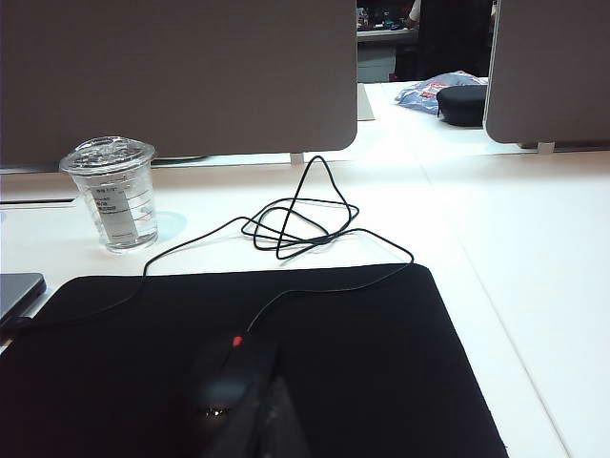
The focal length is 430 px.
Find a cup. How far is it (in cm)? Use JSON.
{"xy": [109, 167], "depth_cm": 44.0}
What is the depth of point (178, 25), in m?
0.62
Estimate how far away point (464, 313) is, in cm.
36.5
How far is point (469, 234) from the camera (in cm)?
48.6
